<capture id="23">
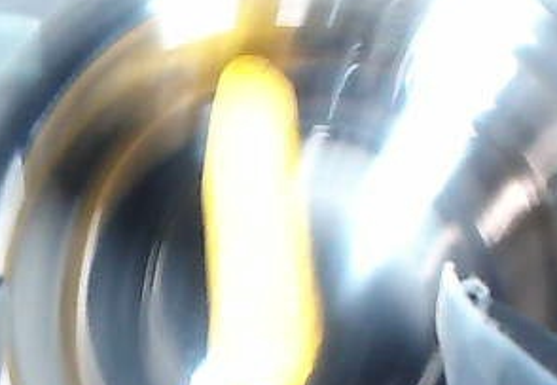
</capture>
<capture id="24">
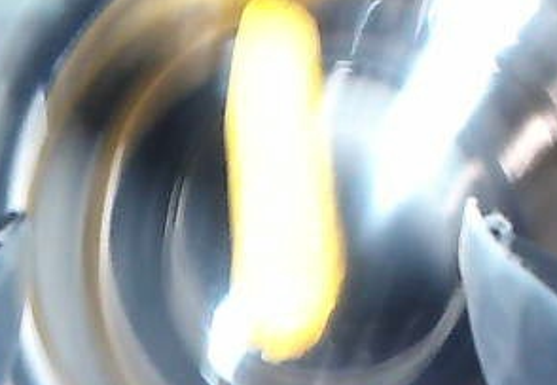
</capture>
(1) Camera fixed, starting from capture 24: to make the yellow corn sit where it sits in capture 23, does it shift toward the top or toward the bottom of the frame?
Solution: Toward the bottom
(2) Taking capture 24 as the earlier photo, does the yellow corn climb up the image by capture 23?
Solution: No
